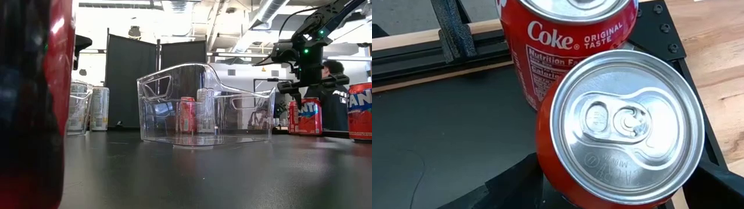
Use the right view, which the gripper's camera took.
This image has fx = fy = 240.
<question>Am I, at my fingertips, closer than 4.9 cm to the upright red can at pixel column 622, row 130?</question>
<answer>yes</answer>
